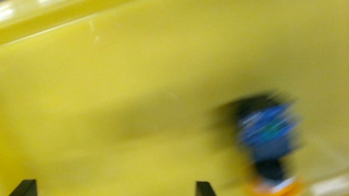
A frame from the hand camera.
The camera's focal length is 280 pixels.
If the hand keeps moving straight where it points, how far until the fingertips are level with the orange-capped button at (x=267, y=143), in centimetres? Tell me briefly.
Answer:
3.0 cm or so.
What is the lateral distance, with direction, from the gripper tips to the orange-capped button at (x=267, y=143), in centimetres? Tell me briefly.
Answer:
Close to 10.3 cm to the right.
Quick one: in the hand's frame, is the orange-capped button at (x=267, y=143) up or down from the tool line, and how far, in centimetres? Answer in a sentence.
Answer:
It's 1.7 cm up.
